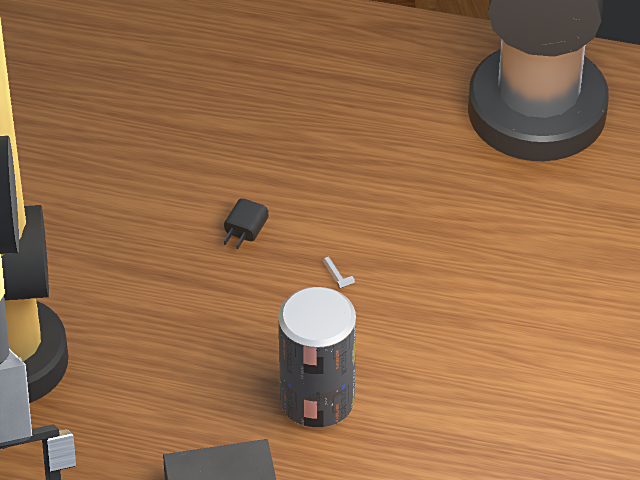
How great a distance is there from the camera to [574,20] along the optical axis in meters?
2.330

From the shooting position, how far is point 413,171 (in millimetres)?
2457

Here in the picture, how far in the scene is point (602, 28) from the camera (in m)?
3.668

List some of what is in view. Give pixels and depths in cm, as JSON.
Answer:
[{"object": "charger", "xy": [245, 221], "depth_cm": 238.8}]

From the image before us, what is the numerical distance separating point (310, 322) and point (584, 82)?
1.518 ft

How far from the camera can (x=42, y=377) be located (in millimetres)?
2256

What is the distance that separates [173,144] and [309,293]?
13.42 inches

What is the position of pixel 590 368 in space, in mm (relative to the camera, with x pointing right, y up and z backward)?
(242, -115, -2299)

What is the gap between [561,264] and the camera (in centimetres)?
238.0

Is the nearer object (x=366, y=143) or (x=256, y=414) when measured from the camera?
(x=256, y=414)

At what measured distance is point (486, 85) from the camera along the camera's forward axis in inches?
97.76

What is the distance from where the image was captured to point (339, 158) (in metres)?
2.468

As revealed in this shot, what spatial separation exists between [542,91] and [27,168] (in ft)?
1.629

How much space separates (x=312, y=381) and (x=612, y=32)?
1.578 m

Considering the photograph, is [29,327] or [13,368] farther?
[29,327]

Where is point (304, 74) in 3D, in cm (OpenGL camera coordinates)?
(-1.5, 16.4, -254.2)

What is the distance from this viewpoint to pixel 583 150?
2474mm

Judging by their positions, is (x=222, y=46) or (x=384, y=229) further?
(x=222, y=46)
